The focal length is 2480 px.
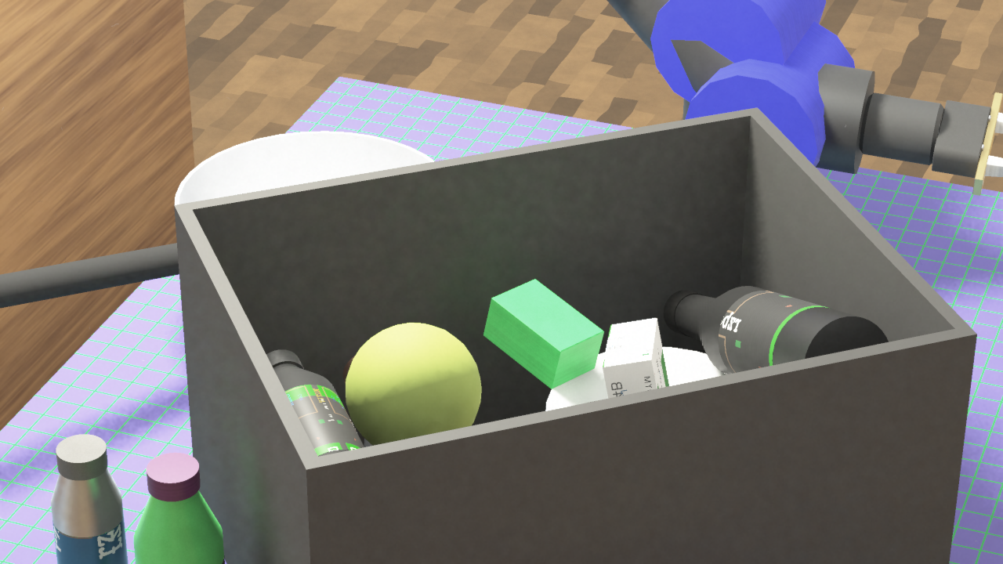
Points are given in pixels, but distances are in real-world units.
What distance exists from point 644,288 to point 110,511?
0.411 meters

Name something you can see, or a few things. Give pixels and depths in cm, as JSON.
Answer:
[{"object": "block", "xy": [543, 334], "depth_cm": 156.6}]

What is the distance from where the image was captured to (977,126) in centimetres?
181.9

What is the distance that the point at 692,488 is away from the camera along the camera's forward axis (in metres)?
1.412

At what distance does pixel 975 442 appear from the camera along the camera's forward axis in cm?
171.7

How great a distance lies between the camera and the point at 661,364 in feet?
4.879

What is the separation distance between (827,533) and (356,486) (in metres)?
0.305

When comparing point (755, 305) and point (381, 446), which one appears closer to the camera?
point (381, 446)

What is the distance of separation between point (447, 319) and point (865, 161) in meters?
2.244

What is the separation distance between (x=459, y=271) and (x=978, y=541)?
0.383m

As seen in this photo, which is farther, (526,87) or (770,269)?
(526,87)

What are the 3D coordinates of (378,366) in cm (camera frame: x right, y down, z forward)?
(-7.1, 4.9, 144.1)

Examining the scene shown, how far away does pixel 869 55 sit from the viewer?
412.6 cm

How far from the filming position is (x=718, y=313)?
1580 mm

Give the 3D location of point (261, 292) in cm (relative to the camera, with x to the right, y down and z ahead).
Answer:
(-15.4, 0.7, 159.5)

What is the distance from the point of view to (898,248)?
194.3cm

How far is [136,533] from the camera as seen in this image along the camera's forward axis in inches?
56.46

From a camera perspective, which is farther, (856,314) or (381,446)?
(856,314)
